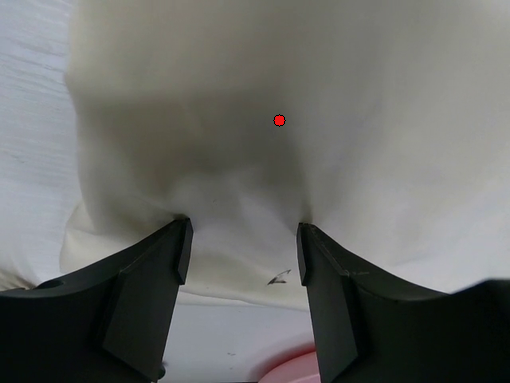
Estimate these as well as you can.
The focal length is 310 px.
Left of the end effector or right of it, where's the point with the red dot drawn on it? Right.
